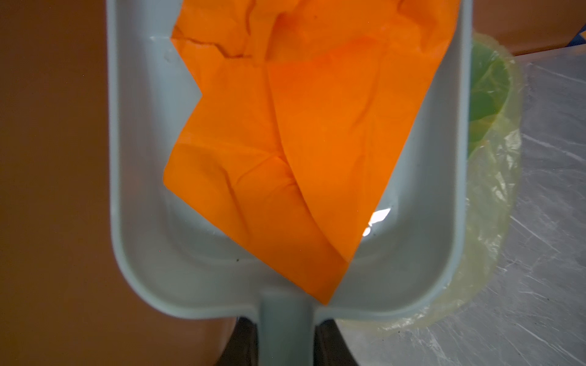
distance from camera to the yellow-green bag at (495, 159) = 15.0 centimeters
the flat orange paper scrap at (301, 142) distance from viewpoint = 7.6 centimeters
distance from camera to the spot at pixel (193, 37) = 8.1 centimeters
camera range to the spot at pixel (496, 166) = 14.9 centimeters
